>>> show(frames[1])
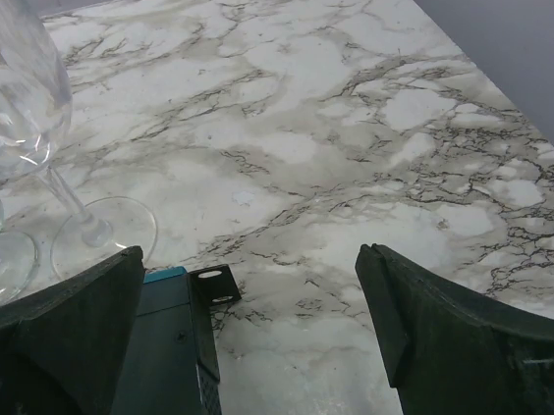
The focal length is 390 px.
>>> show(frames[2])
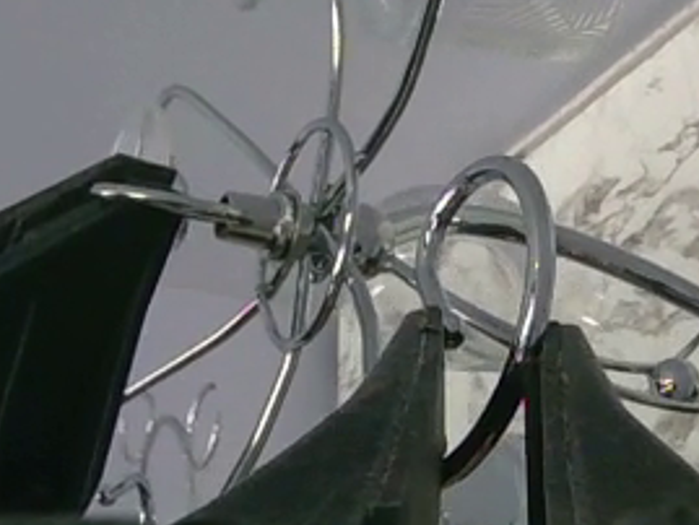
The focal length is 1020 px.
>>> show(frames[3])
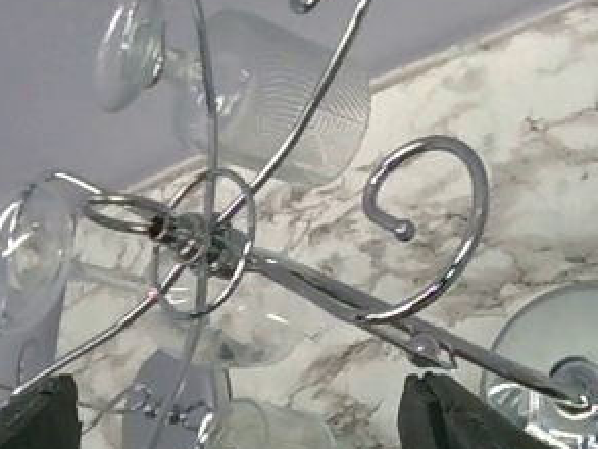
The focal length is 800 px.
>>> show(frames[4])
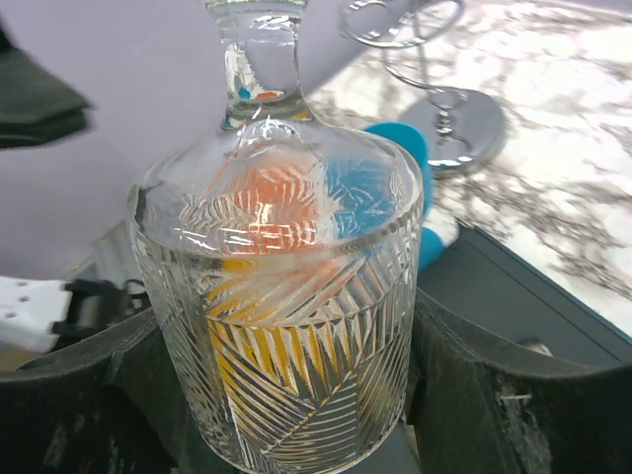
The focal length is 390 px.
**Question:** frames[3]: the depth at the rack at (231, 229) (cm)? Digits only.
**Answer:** 29.3

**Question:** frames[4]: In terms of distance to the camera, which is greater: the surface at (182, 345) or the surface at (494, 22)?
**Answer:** surface at (494, 22)

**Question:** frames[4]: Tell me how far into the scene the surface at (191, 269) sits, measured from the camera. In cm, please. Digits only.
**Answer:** 7.2

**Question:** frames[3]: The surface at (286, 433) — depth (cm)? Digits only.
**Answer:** 54.4

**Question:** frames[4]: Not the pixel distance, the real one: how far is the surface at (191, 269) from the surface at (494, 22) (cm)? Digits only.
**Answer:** 71.0

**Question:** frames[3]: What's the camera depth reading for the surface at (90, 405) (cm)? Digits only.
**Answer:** 87.2

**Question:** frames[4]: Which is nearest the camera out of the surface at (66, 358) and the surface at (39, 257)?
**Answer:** surface at (66, 358)

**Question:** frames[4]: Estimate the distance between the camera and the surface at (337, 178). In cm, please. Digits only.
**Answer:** 7.5

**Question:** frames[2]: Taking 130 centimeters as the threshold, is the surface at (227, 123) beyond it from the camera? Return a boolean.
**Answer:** False

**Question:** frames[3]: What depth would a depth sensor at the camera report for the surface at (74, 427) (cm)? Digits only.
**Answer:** 14.3

